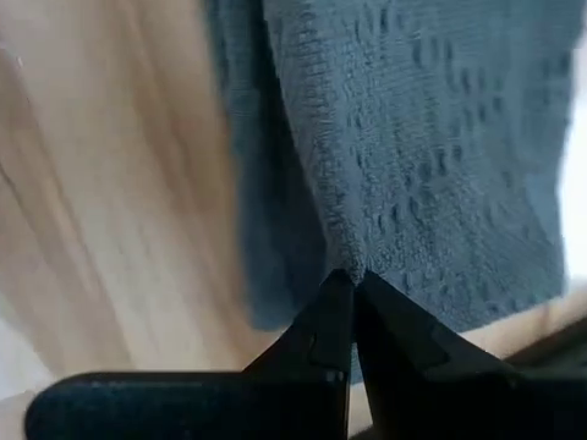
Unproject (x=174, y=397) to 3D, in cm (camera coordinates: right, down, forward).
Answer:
(-1.0, 1.6, 3.5)

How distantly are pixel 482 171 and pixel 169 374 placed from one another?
0.455 ft

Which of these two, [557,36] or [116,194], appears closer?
[116,194]

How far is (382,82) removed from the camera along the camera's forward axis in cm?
11.7

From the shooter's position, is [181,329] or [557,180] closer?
[181,329]

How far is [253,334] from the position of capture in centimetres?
13.8

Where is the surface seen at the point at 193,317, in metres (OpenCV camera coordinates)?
(-0.031, 0.030, 0.126)

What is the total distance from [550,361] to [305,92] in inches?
8.36

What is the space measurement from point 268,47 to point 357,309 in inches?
2.66

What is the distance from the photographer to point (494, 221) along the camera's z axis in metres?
0.157

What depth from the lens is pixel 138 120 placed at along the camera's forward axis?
3.80 inches

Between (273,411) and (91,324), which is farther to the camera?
(91,324)

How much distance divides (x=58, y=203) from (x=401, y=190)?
0.100 meters

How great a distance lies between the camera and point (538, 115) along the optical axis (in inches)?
5.64

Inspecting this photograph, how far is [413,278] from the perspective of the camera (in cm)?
15.0

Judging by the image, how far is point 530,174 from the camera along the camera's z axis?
0.155 meters

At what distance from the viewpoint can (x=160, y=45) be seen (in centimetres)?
9.1
